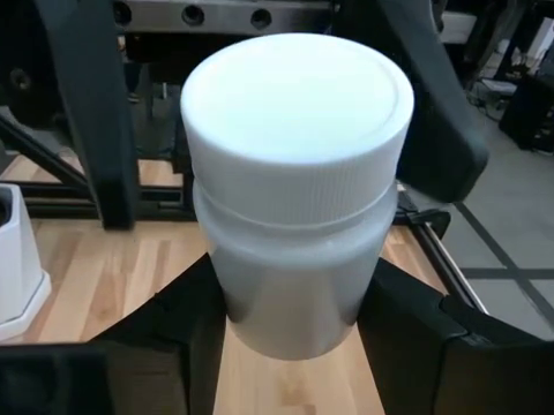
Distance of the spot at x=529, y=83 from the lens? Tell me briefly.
Estimated at 309.2cm.

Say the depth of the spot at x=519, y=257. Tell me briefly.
The spot at x=519, y=257 sits about 199.0cm away.

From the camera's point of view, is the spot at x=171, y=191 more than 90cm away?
No.

